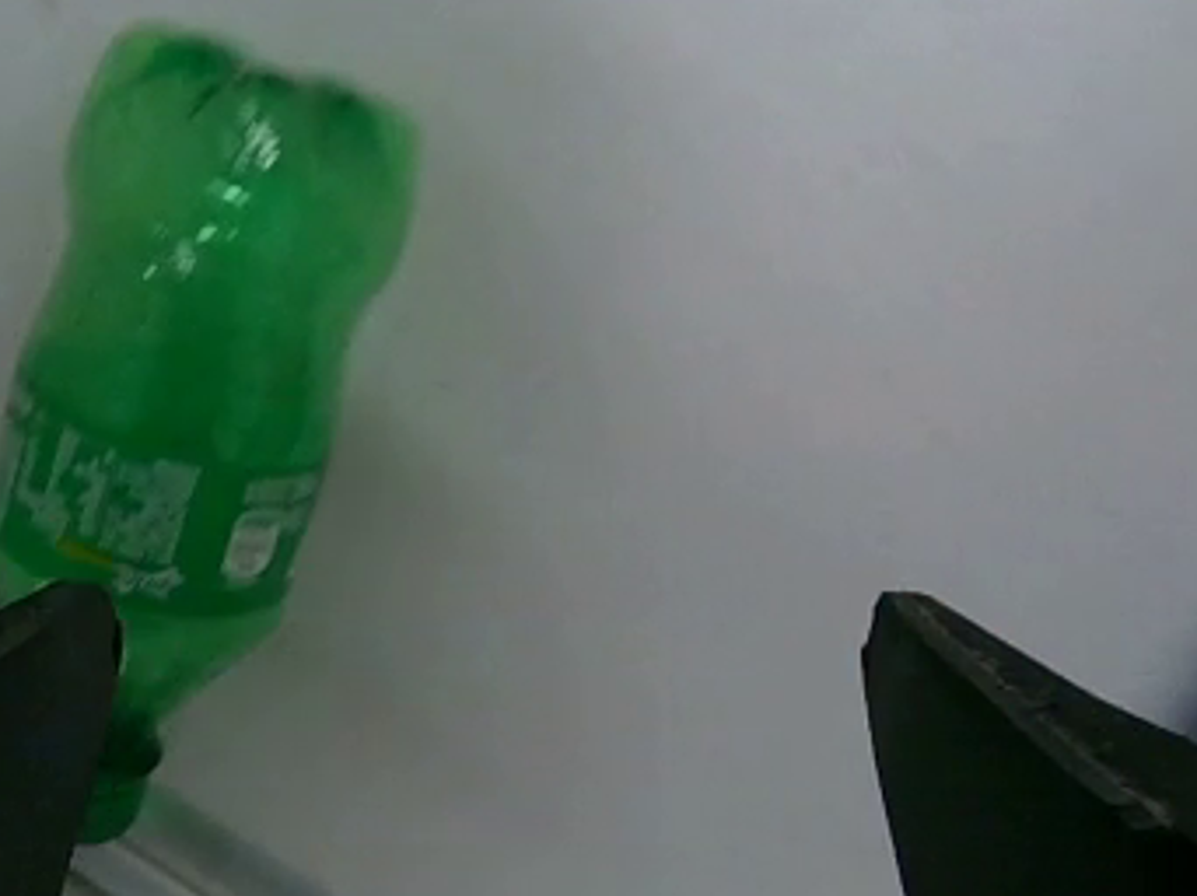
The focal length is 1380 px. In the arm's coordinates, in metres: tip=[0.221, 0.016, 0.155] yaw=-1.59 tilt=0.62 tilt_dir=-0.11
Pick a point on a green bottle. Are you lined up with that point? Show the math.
Green bottle: at (194, 400)
Spot straight below the gripper: (469, 360)
Gap right in the picture ~ -0.048 m
Gap up in the picture ~ 0.004 m
Picture right, in the arm's axes = (cos(yaw), sin(yaw)) = (cos(-1.59), sin(-1.59)) = (-0.019, -1.000)
Picture up, in the arm's axes = (-sin(yaw), cos(yaw)) = (1.000, -0.019)
Move = gap right * picture right + gap up * picture up = -0.048 * (-0.019, -1.000) + 0.004 * (1.000, -0.019) = (0.005, 0.048) m
Target = tip + move = (0.221, 0.016) + (0.005, 0.048) = (0.226, 0.064) m
Length of the move = sqrt(0.005**2 + 0.048**2) = 0.048 m
Lined up (within 0.02 m)? 0.048 >= 0.02, so no
